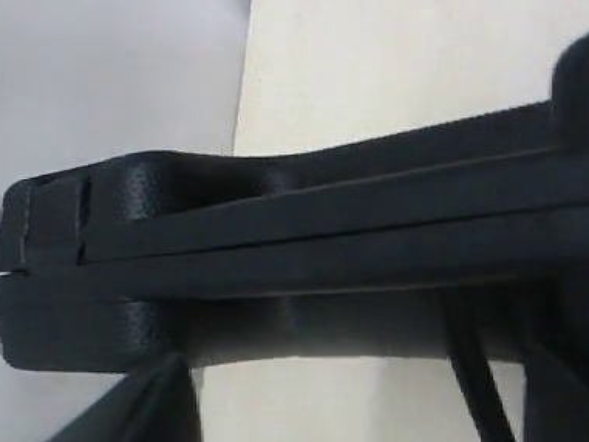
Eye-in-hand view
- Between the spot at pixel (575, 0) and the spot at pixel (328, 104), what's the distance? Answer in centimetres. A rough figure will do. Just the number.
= 14
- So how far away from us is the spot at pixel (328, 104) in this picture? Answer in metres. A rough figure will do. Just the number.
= 0.41
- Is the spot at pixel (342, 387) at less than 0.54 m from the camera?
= Yes.
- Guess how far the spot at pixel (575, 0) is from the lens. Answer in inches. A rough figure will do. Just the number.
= 12
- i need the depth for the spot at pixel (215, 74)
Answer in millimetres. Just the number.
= 477
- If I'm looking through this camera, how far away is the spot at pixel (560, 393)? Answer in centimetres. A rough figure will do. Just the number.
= 9
